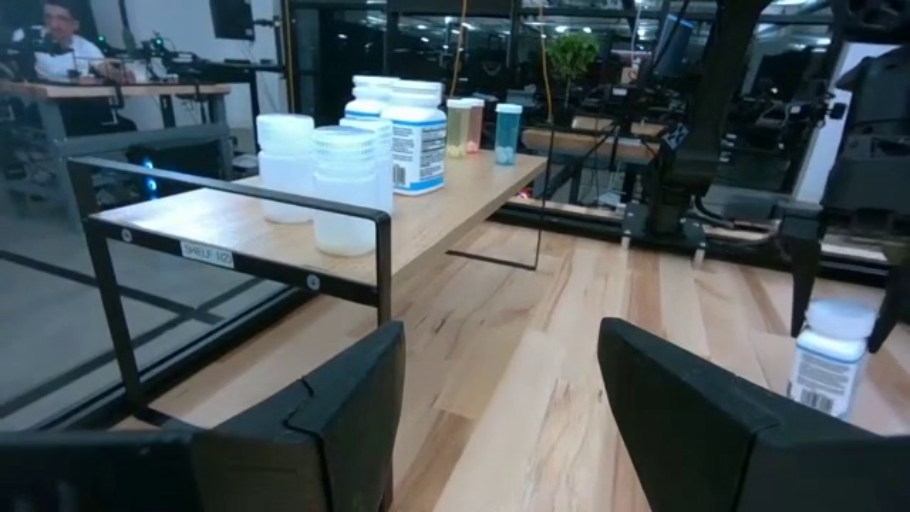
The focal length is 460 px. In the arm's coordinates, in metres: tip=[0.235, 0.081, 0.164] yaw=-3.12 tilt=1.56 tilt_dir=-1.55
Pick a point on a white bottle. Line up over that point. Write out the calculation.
White bottle: pixel (826, 371)
Where the gripper would land: below the image
Error right in the image ≈ 0.264 m
Error up in the image ≈ 0.187 m
Image right, in the arm's axes = (cos(yaw), sin(yaw)) = (cos(-3.12), sin(-3.12)) = (-1.000, -0.022)
Image up, in the arm's axes = (-sin(yaw), cos(yaw)) = (0.022, -1.000)
Move = error right · image right + error up · image up = 0.264 · (-1.000, -0.022) + 0.187 · (0.022, -1.000) = (-0.260, -0.193) m
Target = tip + move = (0.235, 0.081) + (-0.260, -0.193) = (-0.025, -0.112) m
Distance to move = √((-0.260)² + (-0.193)²) = 0.324 m
Lined up already (within 0.02 m)? 0.324 ≥ 0.02, so no
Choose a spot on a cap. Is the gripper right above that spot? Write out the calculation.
Cap: pixel (842, 319)
Where the gripper would land: below the image
Error right in the image ≈ 0.263 m
Error up in the image ≈ 0.191 m
Image right, in the arm's axes = (cos(yaw), sin(yaw)) = (cos(-3.12), sin(-3.12)) = (-1.000, -0.022)
Image up, in the arm's axes = (-sin(yaw), cos(yaw)) = (0.022, -1.000)
Move = error right · image right + error up · image up = 0.263 · (-1.000, -0.022) + 0.191 · (0.022, -1.000) = (-0.259, -0.197) m
Target = tip + move = (0.235, 0.081) + (-0.259, -0.197) = (-0.024, -0.116) m
Distance to move = √((-0.259)² + (-0.197)²) = 0.325 m
Lined up (within 0.02 m)? 0.325 ≥ 0.02, so no
